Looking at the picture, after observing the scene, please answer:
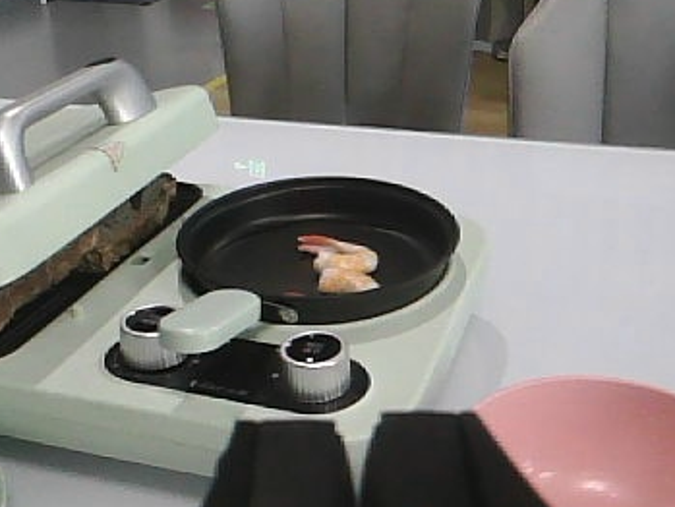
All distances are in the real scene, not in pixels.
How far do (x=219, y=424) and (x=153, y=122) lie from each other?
0.213 metres

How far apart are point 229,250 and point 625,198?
14.35 inches

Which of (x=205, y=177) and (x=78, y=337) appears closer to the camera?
(x=78, y=337)

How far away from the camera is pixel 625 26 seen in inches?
50.25

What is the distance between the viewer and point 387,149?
89.5cm

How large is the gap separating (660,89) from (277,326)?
37.81 inches

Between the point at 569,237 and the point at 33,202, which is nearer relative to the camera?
the point at 33,202

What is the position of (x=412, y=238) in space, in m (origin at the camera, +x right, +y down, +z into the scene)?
(0.047, -0.009, 0.586)

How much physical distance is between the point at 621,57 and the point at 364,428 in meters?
1.006

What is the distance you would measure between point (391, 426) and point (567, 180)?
0.735 metres

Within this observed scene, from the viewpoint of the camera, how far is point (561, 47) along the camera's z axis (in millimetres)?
1258

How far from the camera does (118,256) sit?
0.564m

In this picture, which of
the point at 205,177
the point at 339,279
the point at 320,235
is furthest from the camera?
the point at 205,177

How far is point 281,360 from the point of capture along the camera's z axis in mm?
436

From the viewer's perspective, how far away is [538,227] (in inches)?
28.87

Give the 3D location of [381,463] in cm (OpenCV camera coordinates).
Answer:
(0.5, 2.2, 10.3)

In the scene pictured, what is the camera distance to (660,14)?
49.98 inches

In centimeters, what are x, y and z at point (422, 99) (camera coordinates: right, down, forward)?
(16.1, -29.1, 179.4)

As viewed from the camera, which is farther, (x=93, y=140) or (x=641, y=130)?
(x=641, y=130)

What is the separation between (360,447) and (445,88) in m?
1.405

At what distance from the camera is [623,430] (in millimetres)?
458

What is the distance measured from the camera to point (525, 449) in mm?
449

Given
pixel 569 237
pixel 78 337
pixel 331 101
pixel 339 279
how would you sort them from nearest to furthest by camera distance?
pixel 78 337
pixel 339 279
pixel 569 237
pixel 331 101
